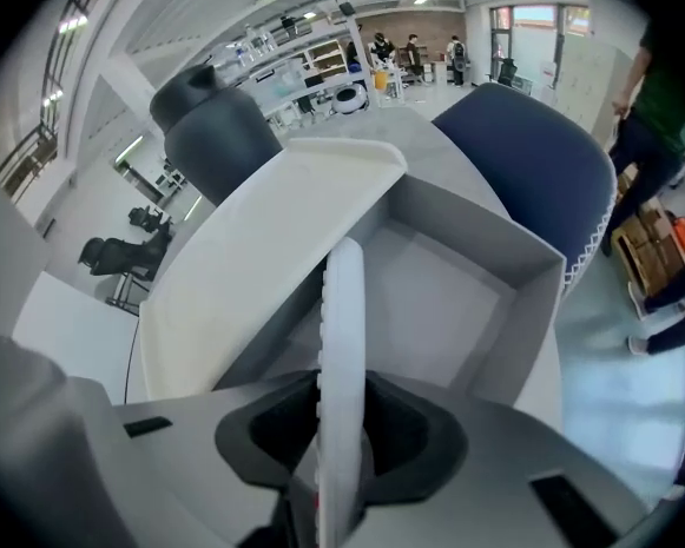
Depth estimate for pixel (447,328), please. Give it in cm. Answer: About 11.7 centimeters.
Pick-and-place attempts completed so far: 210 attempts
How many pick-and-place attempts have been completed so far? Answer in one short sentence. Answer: So far, 210 attempts have been completed.
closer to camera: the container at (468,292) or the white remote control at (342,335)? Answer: The white remote control.
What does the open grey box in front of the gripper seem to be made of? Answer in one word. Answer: Plastic
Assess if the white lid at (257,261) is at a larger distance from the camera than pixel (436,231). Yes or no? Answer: No.
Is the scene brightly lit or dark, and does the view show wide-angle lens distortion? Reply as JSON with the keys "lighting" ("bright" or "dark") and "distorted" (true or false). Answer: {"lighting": "bright", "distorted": true}
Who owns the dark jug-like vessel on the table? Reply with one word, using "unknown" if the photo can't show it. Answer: Unknown
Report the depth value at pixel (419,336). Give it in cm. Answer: About 12.0 centimeters.
